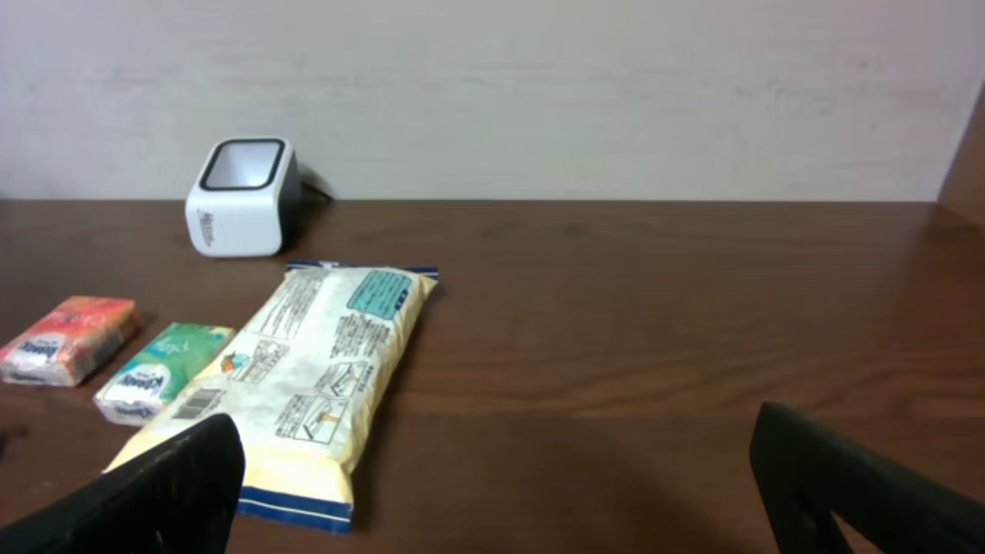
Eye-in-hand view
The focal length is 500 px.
Question: After a left-right mirror of this image, would the white barcode scanner sit in the left or right half?
Answer: right

Question: A person stands in front of the camera, facing it. Which of their hands, left or right, is farther from the long white snack bag near column 296, row 377?
Answer: left

Question: In the camera image, does the white barcode scanner fail to be on the gripper's left?
Answer: no

